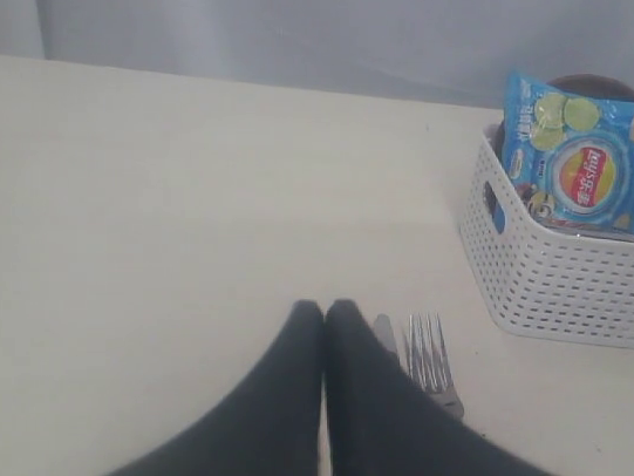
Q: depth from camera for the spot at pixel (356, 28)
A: 28.8 inches
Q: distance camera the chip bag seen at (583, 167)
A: 16.0 inches
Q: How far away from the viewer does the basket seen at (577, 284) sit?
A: 14.3 inches
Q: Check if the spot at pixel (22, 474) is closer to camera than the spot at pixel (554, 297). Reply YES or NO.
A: YES
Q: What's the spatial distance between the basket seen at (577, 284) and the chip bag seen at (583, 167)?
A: 3.7 inches
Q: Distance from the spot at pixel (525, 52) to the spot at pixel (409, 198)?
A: 14.8 inches
